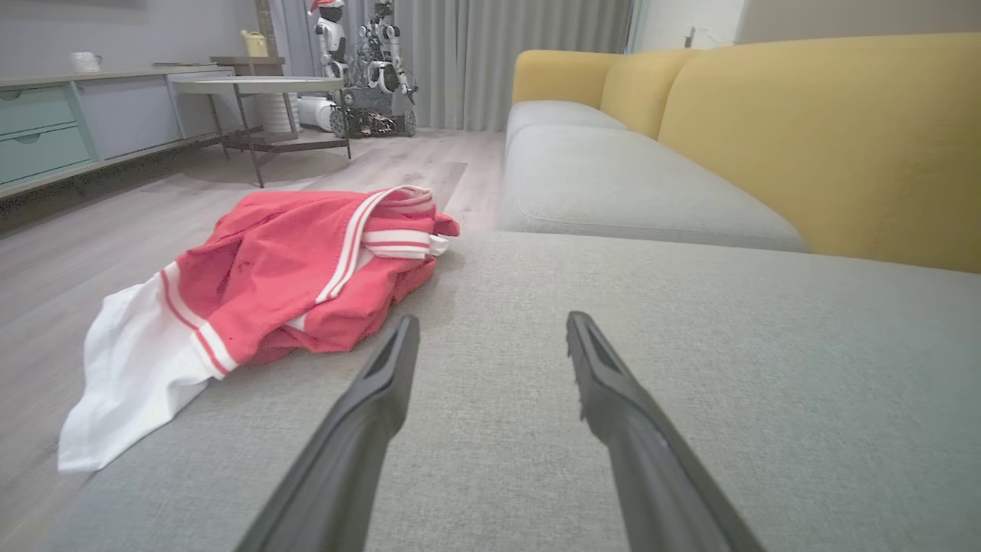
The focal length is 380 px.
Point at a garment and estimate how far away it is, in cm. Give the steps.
Pixel: (290, 277)
Edges: (84, 375), (436, 206)
Size in the image = √((436 - 84)² + (375 - 206)²) = 390 px
True size ≈ 28.8 cm
Distance from the camera = focal length × true size / size in the image = 380 × 28.8 / 390 = 28.1 cm
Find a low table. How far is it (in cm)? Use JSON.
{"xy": [253, 84], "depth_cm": 163.1}
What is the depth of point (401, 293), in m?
0.335
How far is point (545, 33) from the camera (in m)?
3.234
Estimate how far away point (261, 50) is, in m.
2.511
